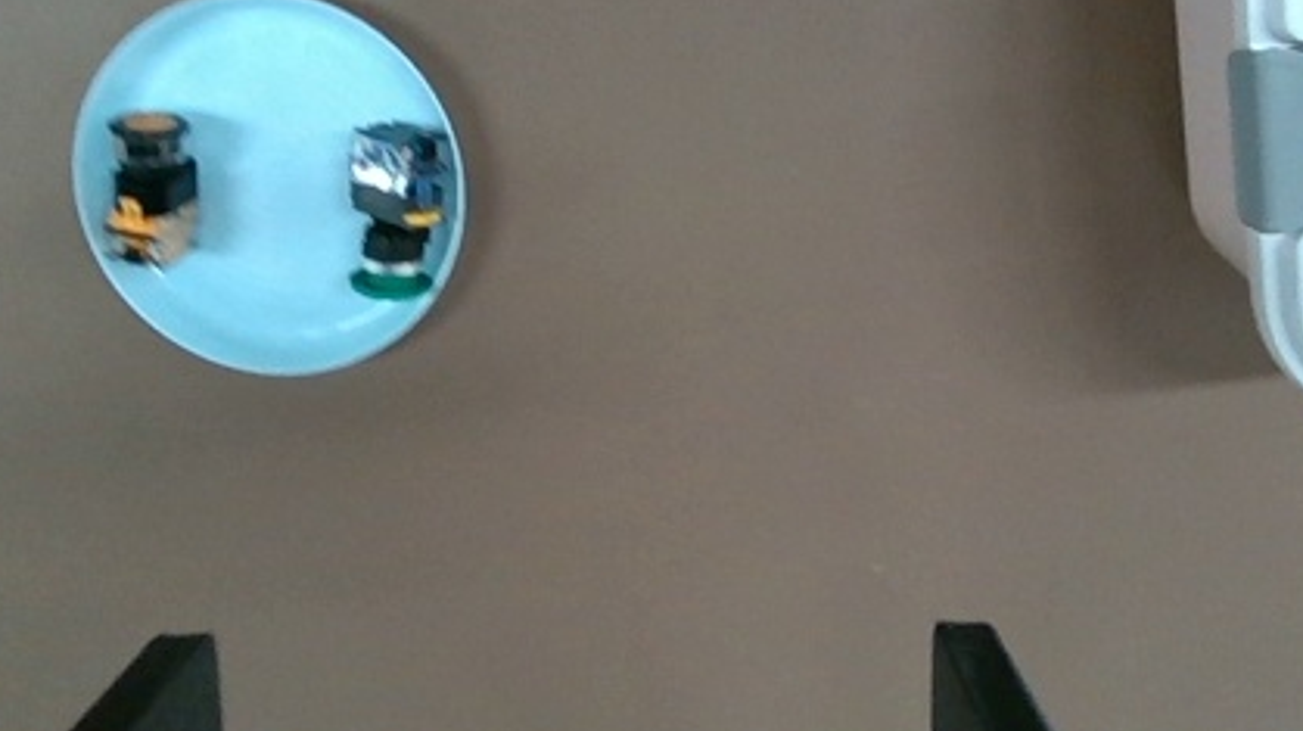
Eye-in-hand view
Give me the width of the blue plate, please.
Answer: 18.9 centimeters
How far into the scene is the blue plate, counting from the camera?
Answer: 57.2 centimeters
